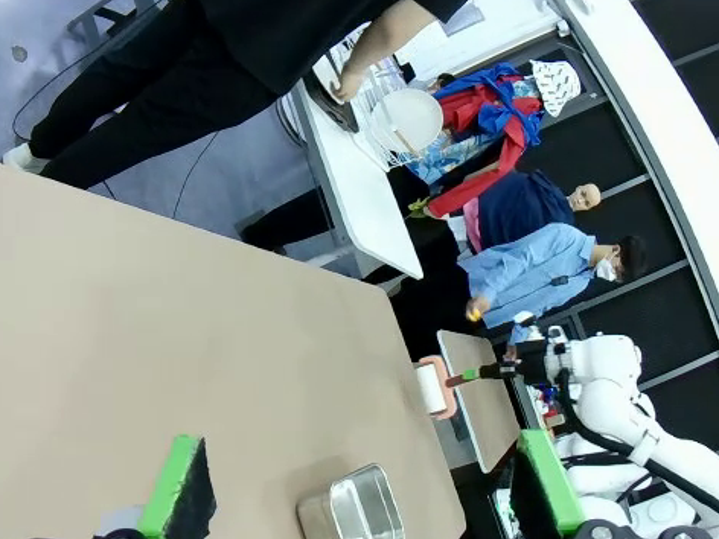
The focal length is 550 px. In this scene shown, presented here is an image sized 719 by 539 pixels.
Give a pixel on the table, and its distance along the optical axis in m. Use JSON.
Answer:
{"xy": [54, 315], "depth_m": 0.418}

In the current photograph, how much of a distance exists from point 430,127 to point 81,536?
5.591 ft

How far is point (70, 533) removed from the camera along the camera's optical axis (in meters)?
0.339

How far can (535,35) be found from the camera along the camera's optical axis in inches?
126.42

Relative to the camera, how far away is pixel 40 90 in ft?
5.161

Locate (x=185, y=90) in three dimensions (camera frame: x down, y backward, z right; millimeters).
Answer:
(-384, -1100, -370)

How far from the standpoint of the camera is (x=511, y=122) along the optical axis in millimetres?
1879

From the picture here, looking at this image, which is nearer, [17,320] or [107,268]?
[17,320]

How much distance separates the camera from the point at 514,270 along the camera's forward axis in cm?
209.4

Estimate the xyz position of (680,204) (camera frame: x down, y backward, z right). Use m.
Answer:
(-0.373, -2.695, 1.768)

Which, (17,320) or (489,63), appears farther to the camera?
(489,63)

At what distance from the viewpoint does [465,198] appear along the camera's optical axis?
2138 millimetres

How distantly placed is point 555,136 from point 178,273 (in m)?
2.953

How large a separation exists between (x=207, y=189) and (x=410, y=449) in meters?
1.738

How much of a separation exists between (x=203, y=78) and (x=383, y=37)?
40.1 centimetres

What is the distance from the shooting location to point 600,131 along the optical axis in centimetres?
299.3

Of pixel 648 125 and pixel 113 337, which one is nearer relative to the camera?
pixel 113 337

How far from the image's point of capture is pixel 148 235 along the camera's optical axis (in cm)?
58.2
